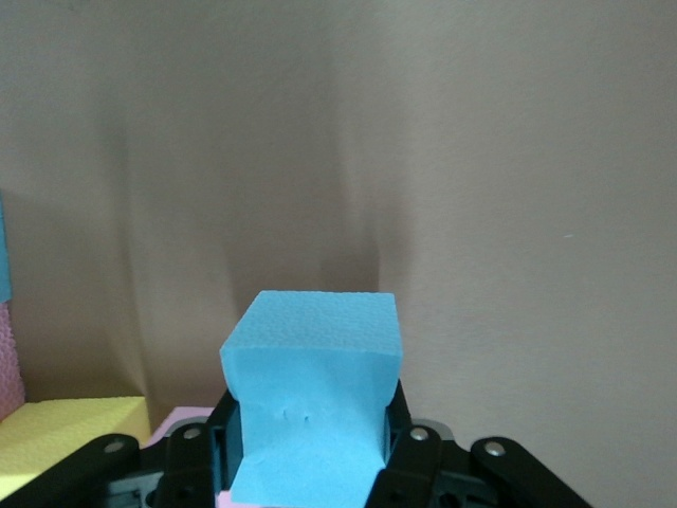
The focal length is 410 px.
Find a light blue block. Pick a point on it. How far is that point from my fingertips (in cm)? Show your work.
Where the fingertips would meet: at (316, 413), depth: about 16.4 cm
Light blue block: at (311, 359), depth: about 13.3 cm
Ahead = object depth - fingertip depth = 13.3 - 16.4 = -3.1 cm
Right of the fingertips: about 0.0 cm
Down from the fingertips: about -2.9 cm
Straight-line distance = sqrt(ahead^2 + right^2 + down^2) = sqrt((-3.1)^2 + 0.0^2 + (-2.9)^2) = 4.2 cm
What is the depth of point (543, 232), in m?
0.195
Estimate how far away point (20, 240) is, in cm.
21.1
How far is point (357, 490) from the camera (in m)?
0.142
